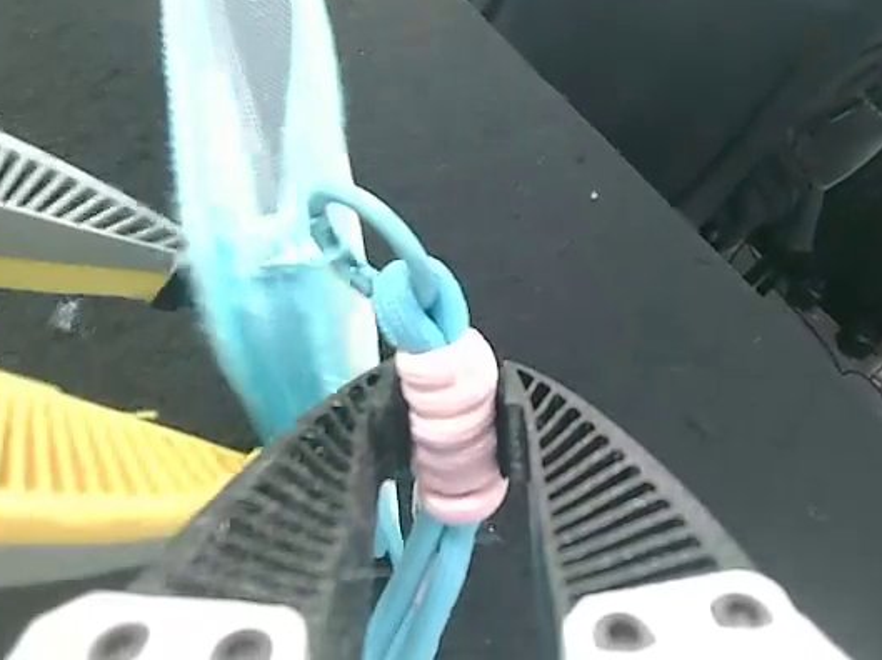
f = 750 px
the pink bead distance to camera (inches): 5
